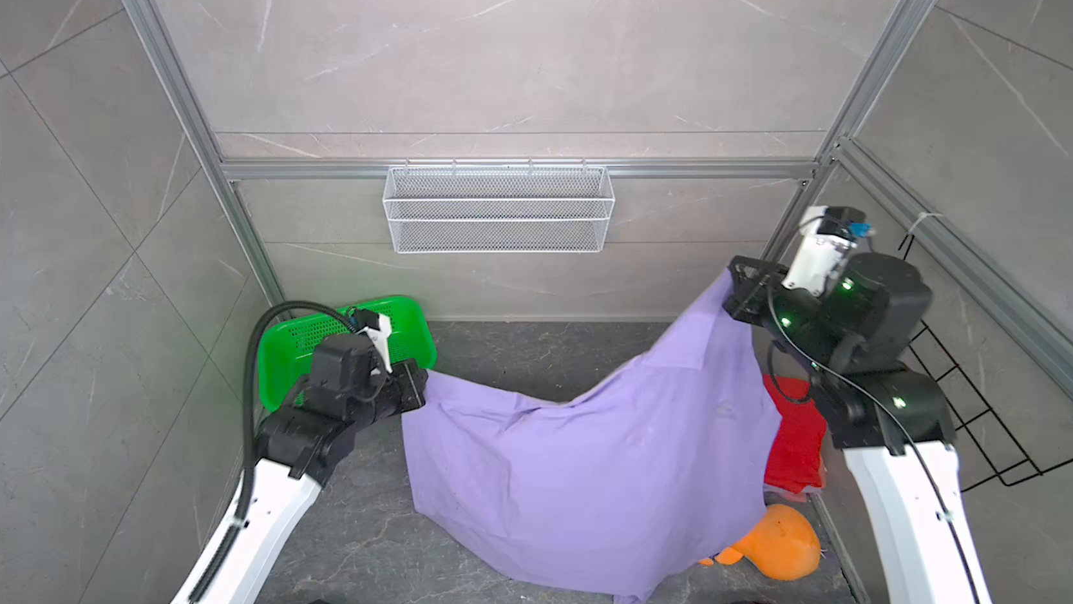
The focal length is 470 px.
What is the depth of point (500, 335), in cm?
119.9
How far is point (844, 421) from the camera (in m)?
0.413
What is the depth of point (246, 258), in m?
1.068
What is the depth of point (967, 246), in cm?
65.8
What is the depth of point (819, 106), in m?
0.865
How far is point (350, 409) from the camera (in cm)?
54.1
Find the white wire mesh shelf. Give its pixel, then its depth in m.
(417, 216), 0.897 m
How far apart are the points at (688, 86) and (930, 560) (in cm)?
79.1
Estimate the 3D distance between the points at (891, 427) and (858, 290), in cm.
11.9
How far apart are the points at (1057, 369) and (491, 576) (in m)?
0.806
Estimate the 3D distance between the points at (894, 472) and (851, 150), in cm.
73.3
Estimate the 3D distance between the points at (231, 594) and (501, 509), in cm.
41.4
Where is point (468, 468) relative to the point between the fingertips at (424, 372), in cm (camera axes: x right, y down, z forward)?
6.7, 15.1, 2.3
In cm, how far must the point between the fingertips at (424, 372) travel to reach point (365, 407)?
17.1
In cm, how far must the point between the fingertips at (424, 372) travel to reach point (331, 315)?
18.5
